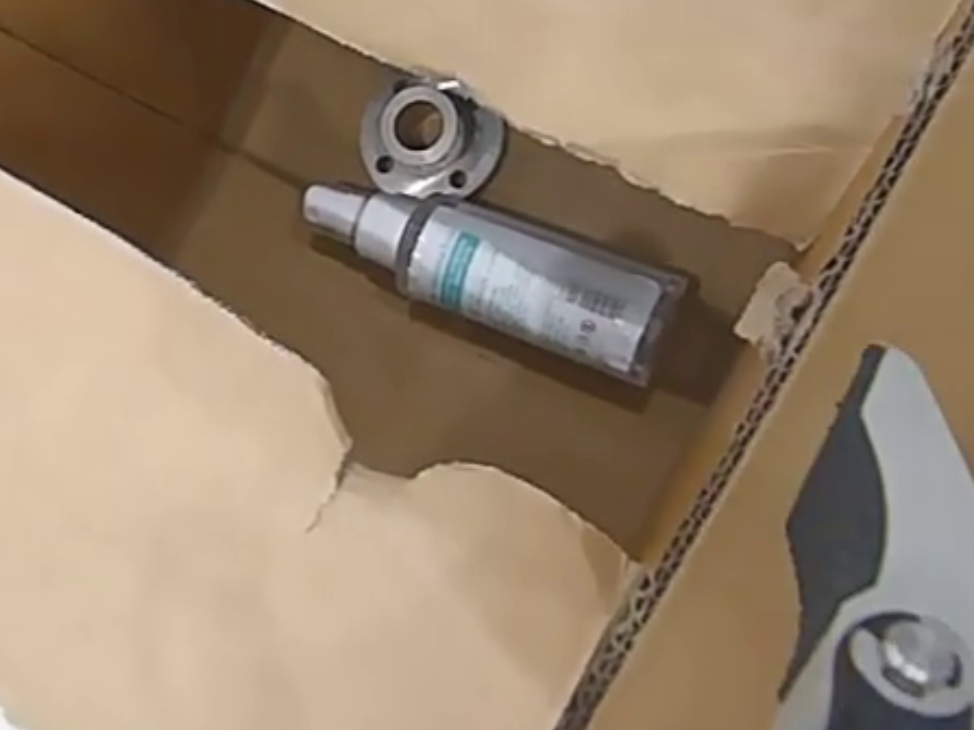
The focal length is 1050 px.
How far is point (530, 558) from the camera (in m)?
0.233
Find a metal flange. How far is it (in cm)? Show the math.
Position in the image: (419, 131)
Edges: (360, 140), (504, 140)
Apparent span = 504 - 360 = 144 px
Real span ≈ 5.4 cm
Depth = focal length × real span / apparent span = 1050 × 5.4 / 144 = 39.4 cm
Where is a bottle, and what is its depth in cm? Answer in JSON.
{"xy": [502, 286], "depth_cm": 35.6}
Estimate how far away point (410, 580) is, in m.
0.236
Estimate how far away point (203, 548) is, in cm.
25.1
